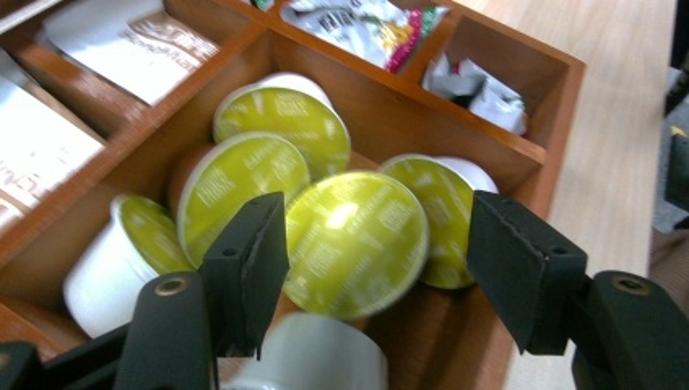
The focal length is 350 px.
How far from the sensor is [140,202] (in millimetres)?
115

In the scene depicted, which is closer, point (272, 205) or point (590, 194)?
point (272, 205)

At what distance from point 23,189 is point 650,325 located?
161mm

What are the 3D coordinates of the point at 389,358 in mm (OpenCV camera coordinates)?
(17, 62, 134)

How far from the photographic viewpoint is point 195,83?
0.408ft

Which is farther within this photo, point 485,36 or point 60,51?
point 485,36

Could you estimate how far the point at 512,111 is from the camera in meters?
0.160

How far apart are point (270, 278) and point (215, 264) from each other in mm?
19

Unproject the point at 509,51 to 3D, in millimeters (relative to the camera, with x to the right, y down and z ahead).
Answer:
(77, -68, 165)

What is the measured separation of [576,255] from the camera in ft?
0.198

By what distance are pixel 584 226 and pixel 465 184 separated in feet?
0.339

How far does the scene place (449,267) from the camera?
0.133 m

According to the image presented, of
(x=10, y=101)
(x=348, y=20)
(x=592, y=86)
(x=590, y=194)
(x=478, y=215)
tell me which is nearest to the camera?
(x=478, y=215)

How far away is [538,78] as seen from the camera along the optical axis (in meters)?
0.167

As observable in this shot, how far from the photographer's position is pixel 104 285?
9.5 cm

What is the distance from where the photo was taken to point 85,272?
100 mm

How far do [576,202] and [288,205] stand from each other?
15.3cm
